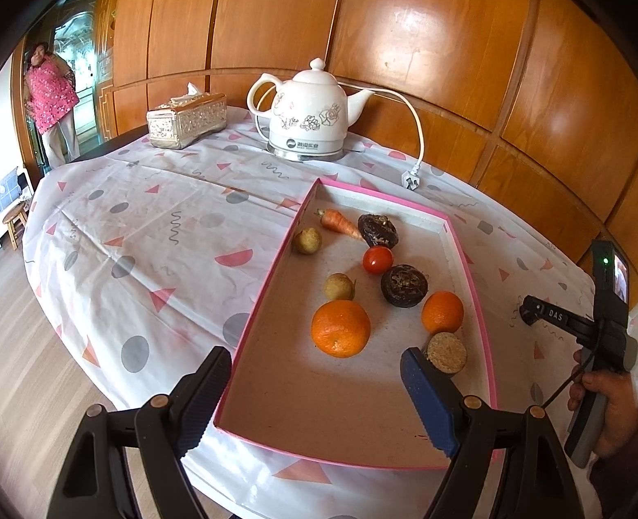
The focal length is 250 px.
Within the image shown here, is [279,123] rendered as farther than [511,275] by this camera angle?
Yes

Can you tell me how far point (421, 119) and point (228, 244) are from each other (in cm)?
45.0

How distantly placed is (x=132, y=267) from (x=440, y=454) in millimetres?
315

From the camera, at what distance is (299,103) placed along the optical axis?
1.191ft

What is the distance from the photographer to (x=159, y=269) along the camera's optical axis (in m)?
0.207

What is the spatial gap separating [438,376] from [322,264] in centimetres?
16.8

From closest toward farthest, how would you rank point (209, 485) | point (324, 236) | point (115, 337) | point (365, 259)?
1. point (209, 485)
2. point (115, 337)
3. point (365, 259)
4. point (324, 236)

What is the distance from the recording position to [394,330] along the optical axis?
19.8 centimetres

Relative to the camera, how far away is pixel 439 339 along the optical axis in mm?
167

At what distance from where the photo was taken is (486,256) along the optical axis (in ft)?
1.060

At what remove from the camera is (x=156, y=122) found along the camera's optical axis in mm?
403

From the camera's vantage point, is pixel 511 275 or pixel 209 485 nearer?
pixel 209 485

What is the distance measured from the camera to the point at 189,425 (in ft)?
0.198

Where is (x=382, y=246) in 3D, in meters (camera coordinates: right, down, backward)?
(0.060, -0.013, -0.235)

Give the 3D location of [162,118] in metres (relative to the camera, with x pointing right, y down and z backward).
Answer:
(-0.323, -0.305, -0.391)

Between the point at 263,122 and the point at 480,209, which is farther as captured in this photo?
the point at 263,122

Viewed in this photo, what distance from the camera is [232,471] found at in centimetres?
11.0

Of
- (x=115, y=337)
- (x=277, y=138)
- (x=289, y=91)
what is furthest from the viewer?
(x=277, y=138)

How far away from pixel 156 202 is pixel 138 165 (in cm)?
18.9

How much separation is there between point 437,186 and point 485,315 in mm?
313

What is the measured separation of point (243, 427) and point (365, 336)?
0.100 m

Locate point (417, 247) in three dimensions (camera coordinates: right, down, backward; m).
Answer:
(0.118, -0.016, -0.287)

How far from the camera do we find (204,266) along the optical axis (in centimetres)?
21.9
